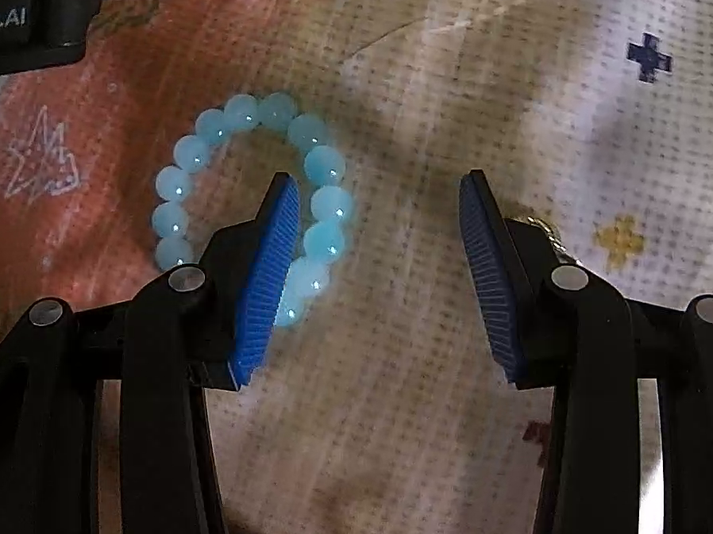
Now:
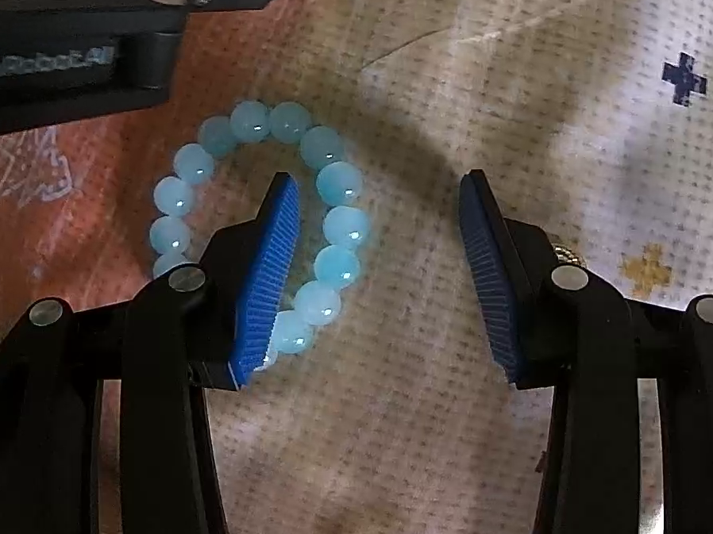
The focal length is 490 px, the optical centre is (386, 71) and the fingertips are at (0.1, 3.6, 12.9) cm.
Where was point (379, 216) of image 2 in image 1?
[361, 194]
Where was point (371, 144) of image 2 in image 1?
[353, 129]
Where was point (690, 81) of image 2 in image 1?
[655, 59]
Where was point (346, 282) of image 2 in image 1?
[333, 256]
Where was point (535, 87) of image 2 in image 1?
[504, 70]
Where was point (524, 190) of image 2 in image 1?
[496, 165]
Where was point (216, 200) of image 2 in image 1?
[212, 186]
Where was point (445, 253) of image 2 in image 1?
[424, 228]
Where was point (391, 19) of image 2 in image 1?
[369, 14]
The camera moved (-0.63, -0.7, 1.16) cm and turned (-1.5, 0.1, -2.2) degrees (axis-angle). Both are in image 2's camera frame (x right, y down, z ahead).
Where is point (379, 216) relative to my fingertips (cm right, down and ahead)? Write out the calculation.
Same point in image 1: (361, 194)
Lens distortion: small
Without the rotation = (361, 194) rotated by (1.5, -0.1, 2.2) degrees = (356, 179)
Disparity in y = 179 - 216 = -37 px
Pixels from centre = 179 - 71 = 108 px
Depth = (focal length * move down - pixels from centre * move ahead) / disparity = (490 * (-0.7) - 108 * 1.16) / (-37) = (-343 - 125.28) / (-37) = -468.28 / (-37) = 12.7 cm
Right of the camera ≈ -0.2 cm
Down from the camera ≈ 3.9 cm
Offset = (right, down, depth) - fingertips = (-0.2, 3.9, 12.7) - (0.1, 3.6, 12.9) = (-0.3, 0.3, -0.2) cm
Between the fingers? yes
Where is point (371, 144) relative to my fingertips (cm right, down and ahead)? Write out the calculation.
Same point in image 1: (353, 129)
Lens distortion: small
Without the rotation = (353, 129) rotated by (1.5, -0.1, 2.2) degrees = (350, 115)
Disparity in y = 115 - 144 = -29 px
Pixels from centre = 115 - 71 = 44 px
Depth = (focal length * move down - pixels from centre * move ahead) / disparity = (490 * (-0.7) - 44 * 1.16) / (-29) = (-343 - 51.04) / (-29) = -394.04 / (-29) = 13.6 cm
Right of the camera = (x - centre x) * depth / focal length = (371 - 386) * 13.6 / 490 = -0.4 cm
Down from the camera = (y - centre y) * depth / focal length = (144 - 71) * 13.6 / 490 = 2.0 cm
Offset = (right, down, depth) - fingertips = (-0.4, 2.0, 13.6) - (0.1, 3.6, 12.9) = (-0.5, -1.6, 0.7) cm
Between the fingers? maybe
